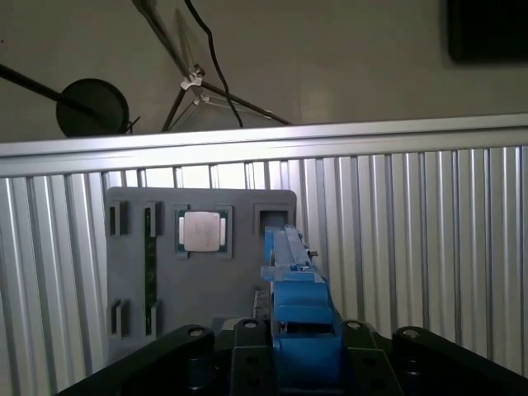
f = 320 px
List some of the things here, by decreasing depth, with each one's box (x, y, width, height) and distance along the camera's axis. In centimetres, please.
1. gray plastic tray: [106, 187, 190, 174]; 35.3 cm
2. green RAM stick: [144, 208, 13, 128]; 34.0 cm

